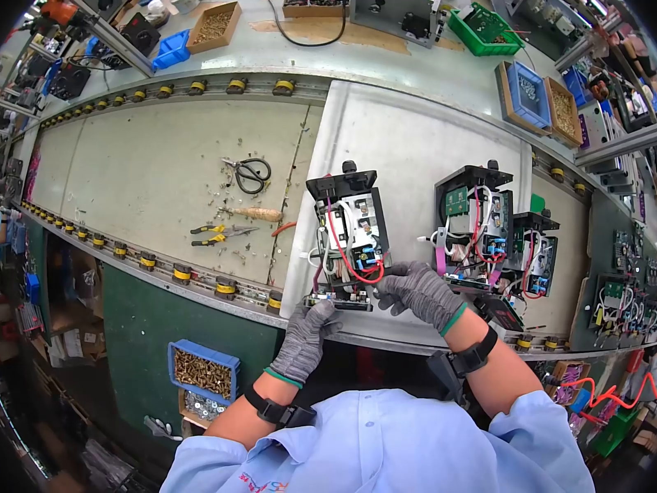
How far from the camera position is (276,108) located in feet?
2.052

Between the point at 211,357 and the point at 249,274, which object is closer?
the point at 211,357

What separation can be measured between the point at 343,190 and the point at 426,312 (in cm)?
23.7

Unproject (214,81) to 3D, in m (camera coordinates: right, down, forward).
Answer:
(-0.350, -0.506, 0.592)

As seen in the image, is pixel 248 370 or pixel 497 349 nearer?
pixel 497 349

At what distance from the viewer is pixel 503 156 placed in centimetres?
52.0

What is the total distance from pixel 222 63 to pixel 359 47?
1.302 ft

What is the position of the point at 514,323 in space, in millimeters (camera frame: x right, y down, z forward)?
(376, 156, 390)

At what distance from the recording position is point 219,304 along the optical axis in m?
0.561

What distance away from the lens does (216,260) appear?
64.0 centimetres

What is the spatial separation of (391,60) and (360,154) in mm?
305

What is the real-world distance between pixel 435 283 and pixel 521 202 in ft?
1.453

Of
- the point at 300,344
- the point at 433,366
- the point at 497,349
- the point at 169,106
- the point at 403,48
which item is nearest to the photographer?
the point at 497,349

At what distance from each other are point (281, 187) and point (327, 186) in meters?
0.270

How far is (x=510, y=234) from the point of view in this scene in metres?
0.375

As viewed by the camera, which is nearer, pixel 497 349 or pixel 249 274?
pixel 497 349

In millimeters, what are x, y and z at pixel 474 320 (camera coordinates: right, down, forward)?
(202, 103, 297)

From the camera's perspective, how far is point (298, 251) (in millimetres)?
557

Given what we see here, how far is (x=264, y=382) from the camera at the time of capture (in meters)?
0.344

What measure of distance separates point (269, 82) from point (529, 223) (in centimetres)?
73.0

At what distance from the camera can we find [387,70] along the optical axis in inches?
20.69

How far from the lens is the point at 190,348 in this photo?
52.8 cm

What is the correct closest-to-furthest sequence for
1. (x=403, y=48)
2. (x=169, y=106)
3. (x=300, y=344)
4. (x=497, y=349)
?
(x=497, y=349) < (x=300, y=344) < (x=403, y=48) < (x=169, y=106)
